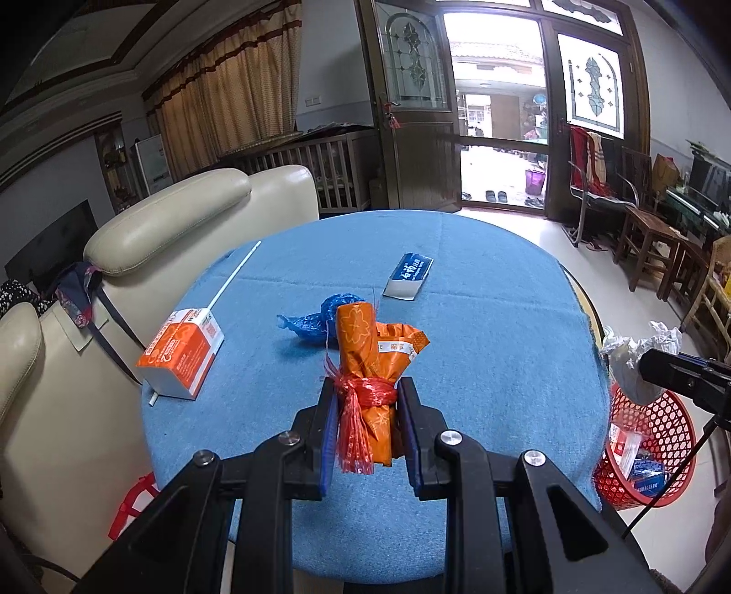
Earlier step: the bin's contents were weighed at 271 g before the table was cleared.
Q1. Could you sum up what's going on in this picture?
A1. A black gripper holds a crumpled orange wrapper tied with red string over a round table with a blue cloth, in a living room with a cream sofa and a doorway at the back.

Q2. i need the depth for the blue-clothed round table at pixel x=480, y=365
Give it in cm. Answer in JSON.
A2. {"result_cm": 32.9}

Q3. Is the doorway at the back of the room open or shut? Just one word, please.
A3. Open

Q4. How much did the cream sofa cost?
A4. Can't tell from the photo.

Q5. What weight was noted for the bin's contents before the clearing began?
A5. The bin's contents were weighed at 271 g.

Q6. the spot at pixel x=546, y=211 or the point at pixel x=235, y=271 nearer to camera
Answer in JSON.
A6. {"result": "point at pixel x=235, y=271"}

